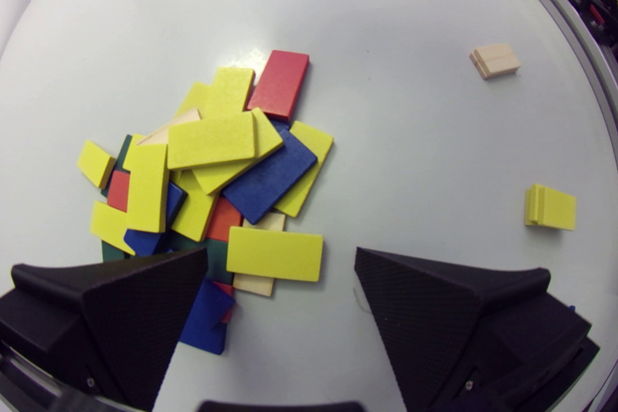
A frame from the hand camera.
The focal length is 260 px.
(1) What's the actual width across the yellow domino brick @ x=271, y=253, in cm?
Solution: Something like 2.1 centimeters.
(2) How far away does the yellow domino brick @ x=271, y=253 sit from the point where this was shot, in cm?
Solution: Around 11.2 centimeters.
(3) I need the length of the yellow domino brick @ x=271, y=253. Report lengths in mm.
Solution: I'd put the yellow domino brick @ x=271, y=253 at 42 millimeters.
